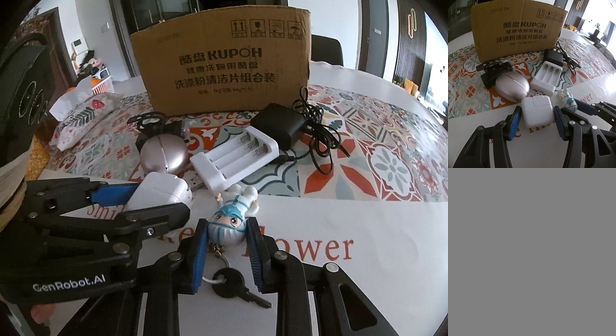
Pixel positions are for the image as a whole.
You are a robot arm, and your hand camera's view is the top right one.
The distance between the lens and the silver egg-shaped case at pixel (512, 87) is twelve centimetres.
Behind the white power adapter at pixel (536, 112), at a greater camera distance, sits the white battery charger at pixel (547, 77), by six centimetres.
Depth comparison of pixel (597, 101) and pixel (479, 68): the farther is pixel (597, 101).
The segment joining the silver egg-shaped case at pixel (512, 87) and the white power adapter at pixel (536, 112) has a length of five centimetres.
